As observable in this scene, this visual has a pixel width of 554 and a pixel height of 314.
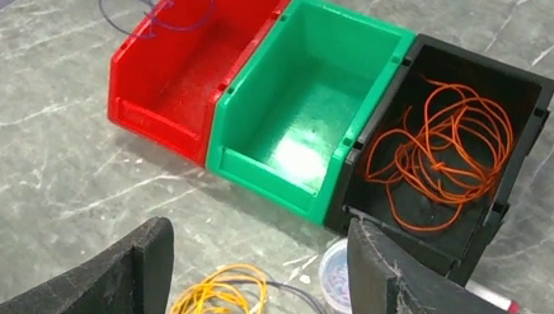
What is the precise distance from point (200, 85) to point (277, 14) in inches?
4.81

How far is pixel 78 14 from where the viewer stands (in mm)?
661

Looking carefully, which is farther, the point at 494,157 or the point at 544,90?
the point at 494,157

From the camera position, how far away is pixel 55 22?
66.2 centimetres

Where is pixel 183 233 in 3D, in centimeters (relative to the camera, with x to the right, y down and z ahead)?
(-8.6, 7.0, 50.7)

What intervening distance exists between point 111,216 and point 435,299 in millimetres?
477

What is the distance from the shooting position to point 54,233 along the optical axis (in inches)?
20.71

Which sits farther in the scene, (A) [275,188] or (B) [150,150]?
(B) [150,150]

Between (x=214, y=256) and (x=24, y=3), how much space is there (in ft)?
1.40

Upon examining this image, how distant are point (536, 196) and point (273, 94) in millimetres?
256

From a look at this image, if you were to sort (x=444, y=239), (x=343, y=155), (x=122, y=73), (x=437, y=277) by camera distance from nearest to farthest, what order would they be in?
1. (x=437, y=277)
2. (x=343, y=155)
3. (x=444, y=239)
4. (x=122, y=73)

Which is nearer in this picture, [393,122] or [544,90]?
[544,90]

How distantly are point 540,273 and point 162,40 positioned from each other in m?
0.41

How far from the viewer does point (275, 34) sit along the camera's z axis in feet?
1.63

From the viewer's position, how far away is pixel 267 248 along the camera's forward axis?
1.600 ft

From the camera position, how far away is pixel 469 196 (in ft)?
1.53

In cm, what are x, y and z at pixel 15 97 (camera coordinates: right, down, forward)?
(-29.1, -6.7, 61.5)

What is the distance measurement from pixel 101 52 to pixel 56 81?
0.193 ft

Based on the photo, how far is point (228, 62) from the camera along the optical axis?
59.2cm

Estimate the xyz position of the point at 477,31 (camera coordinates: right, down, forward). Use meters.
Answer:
(0.206, -0.130, 0.567)

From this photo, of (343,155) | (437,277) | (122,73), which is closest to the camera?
(437,277)

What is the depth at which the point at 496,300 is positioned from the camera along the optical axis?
1.406 feet

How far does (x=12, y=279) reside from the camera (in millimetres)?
509
